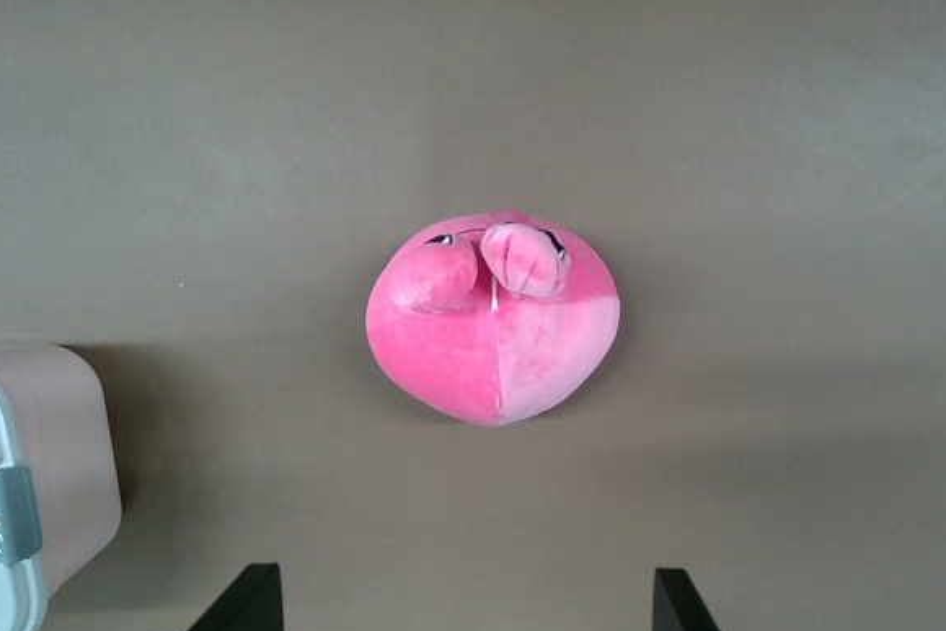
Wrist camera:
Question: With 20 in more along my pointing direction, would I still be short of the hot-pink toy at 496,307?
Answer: no

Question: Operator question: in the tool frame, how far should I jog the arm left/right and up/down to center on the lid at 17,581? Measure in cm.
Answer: left 32.9 and down 12.5

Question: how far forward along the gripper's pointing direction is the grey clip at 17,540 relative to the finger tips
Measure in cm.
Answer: 24.7

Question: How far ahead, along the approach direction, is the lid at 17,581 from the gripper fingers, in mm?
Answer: 255

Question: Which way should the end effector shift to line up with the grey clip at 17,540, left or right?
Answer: left

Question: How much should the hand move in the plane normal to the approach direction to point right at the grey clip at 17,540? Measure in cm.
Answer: left 32.0 and down 9.3

